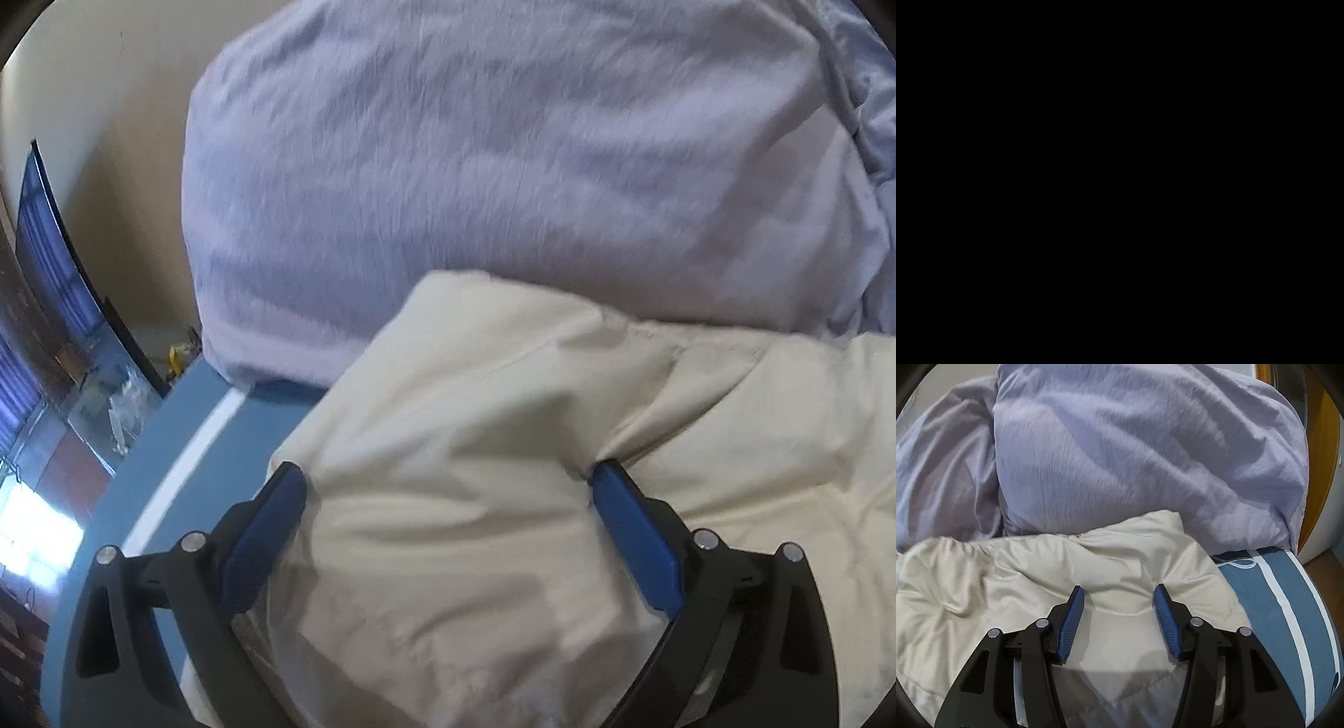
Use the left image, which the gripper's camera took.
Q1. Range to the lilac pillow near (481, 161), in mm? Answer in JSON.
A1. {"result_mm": 153}

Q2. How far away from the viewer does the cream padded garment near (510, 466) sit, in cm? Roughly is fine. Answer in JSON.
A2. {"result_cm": 11}

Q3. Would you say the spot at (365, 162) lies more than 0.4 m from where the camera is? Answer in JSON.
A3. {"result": false}

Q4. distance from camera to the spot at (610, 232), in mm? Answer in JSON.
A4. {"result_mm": 147}

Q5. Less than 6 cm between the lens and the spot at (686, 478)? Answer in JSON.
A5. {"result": false}

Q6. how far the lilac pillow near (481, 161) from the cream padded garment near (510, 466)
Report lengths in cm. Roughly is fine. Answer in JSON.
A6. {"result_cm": 14}

